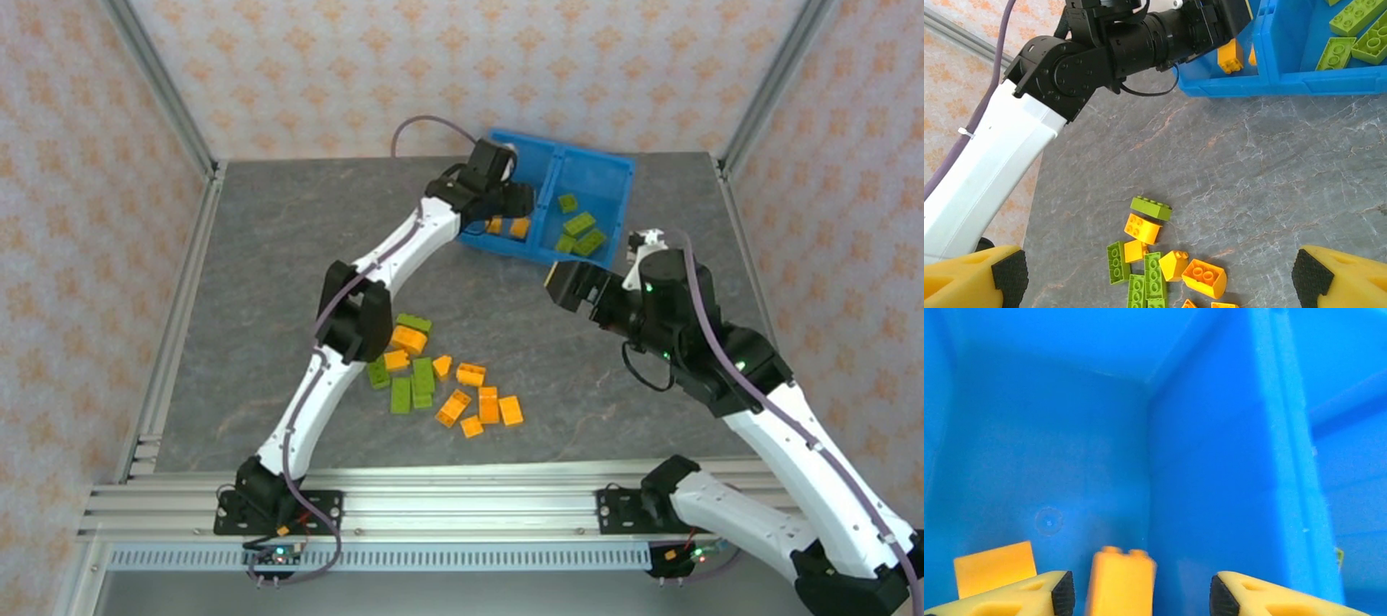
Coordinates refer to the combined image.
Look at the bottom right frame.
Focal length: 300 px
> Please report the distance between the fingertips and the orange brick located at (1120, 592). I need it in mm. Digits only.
56
